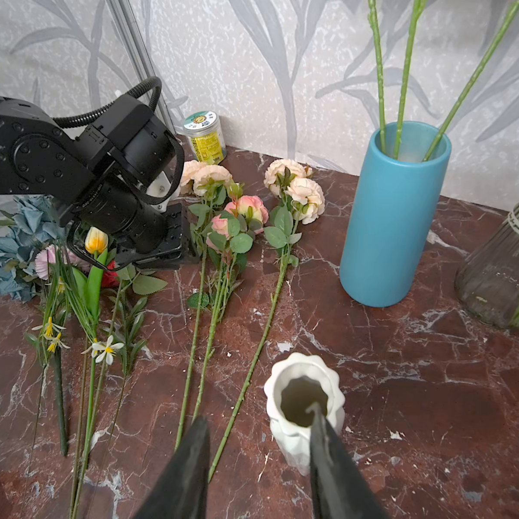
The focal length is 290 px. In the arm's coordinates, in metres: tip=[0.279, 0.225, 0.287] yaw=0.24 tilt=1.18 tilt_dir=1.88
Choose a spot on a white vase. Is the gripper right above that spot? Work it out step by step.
White vase: pixel (286, 438)
Spot straight below the gripper: (303, 499)
Error right in the image ~ -0.002 m
Error up in the image ~ 0.023 m
Image right, in the arm's axes = (cos(yaw), sin(yaw)) = (cos(0.24), sin(0.24)) = (0.971, 0.238)
Image up, in the arm's axes = (-sin(yaw), cos(yaw)) = (-0.238, 0.971)
Move = error right * image right + error up * image up = -0.002 * (0.971, 0.238) + 0.023 * (-0.238, 0.971) = (-0.007, 0.022) m
New position = tip + move = (0.279, 0.225) + (-0.007, 0.022) = (0.272, 0.247) m
Distance to move = sqrt((-0.007)**2 + 0.022**2) = 0.023 m
Lined up (within 0.02 m)? 0.023 >= 0.02, so no
